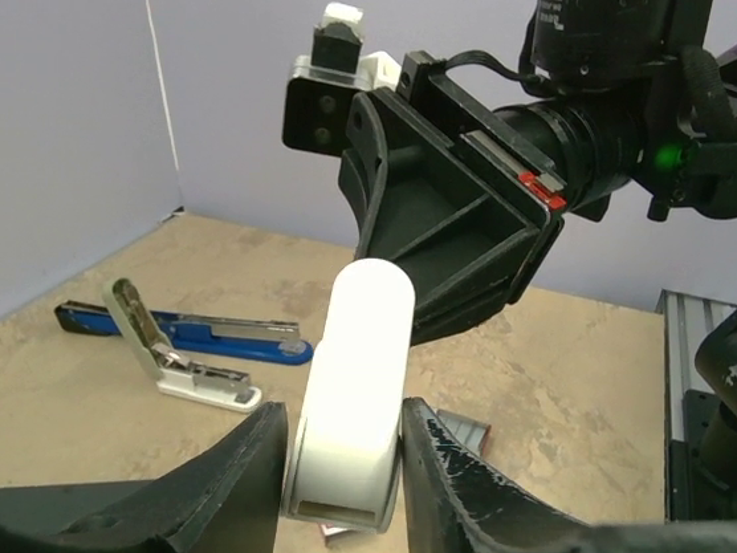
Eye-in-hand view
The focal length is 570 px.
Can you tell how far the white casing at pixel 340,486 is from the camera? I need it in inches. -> 5.0 in
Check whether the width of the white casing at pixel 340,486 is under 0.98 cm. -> No
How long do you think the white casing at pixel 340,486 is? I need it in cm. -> 6.8 cm
